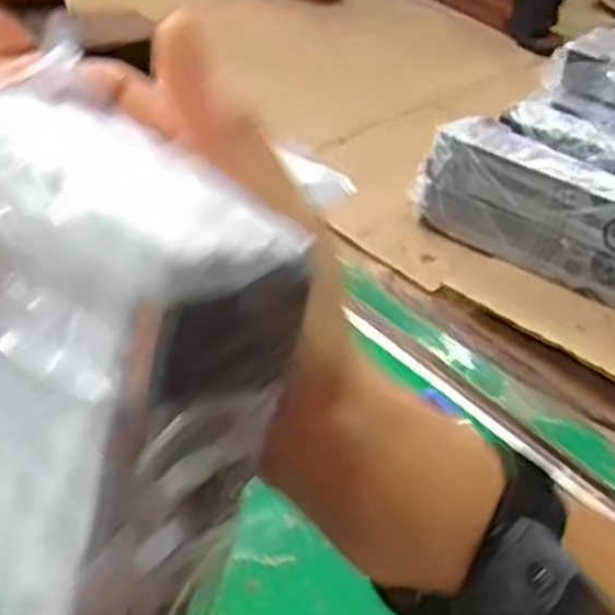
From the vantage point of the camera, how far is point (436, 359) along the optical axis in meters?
0.729

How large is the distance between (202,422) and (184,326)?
3.6cm

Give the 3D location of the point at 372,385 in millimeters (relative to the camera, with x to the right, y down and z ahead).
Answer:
(21, 25, 265)

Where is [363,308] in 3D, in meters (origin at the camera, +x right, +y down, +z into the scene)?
(0.053, 0.003, 0.782)

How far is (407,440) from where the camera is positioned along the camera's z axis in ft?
0.881

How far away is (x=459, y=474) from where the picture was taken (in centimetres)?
27.7

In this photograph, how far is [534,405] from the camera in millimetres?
694

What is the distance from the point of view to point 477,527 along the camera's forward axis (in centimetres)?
27.7

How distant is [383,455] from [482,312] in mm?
510

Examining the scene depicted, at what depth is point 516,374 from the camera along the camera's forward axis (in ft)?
2.351

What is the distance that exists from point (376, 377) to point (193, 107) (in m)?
0.100

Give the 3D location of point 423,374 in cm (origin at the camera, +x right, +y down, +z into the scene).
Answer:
(10.1, 5.9, 71.9)

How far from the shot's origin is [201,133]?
8.89 inches

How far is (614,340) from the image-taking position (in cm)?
72.7

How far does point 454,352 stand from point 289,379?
53.0cm

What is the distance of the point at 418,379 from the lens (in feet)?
2.358
